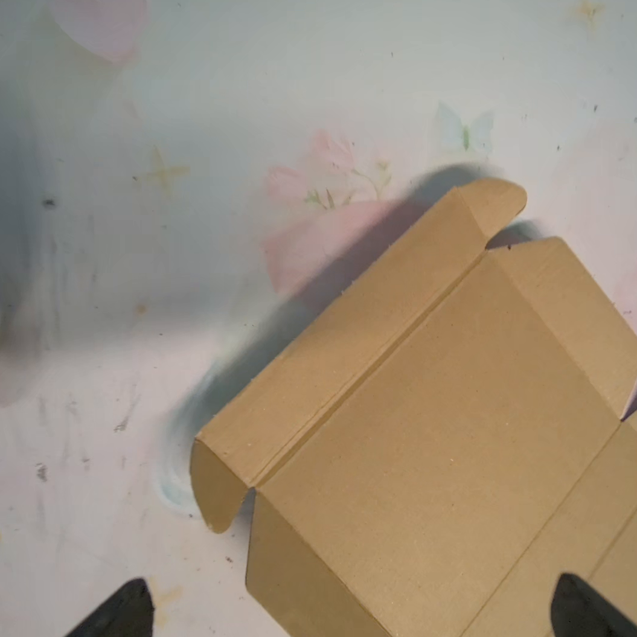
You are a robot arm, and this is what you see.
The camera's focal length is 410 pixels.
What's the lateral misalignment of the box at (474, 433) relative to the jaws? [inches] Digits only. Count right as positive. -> +3.2
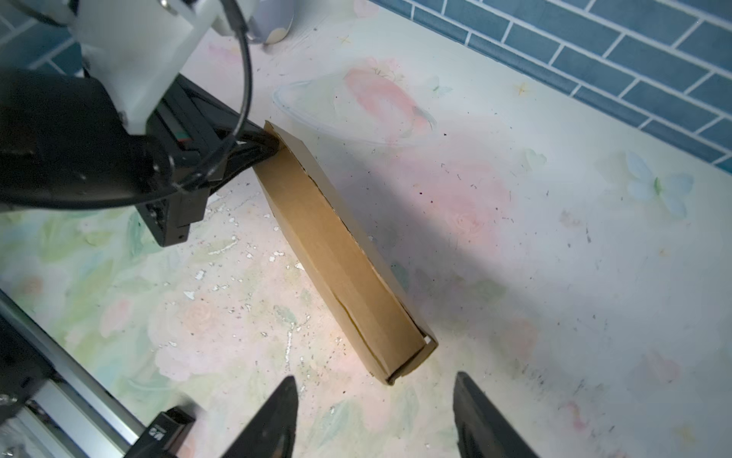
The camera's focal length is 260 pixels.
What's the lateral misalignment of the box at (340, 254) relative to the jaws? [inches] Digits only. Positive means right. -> -0.9
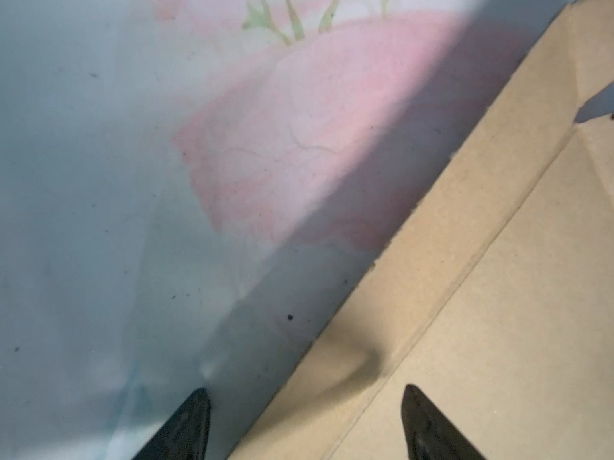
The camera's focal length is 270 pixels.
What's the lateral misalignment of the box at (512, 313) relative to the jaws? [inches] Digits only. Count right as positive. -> +3.7
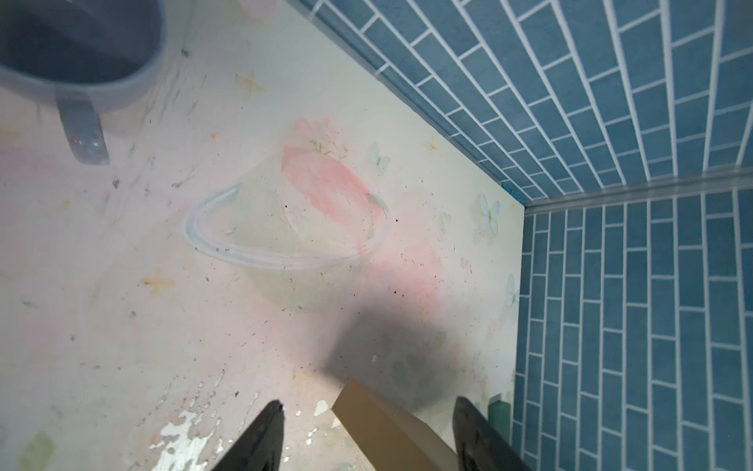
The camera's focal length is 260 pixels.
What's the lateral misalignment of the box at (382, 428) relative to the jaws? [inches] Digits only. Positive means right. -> +0.7
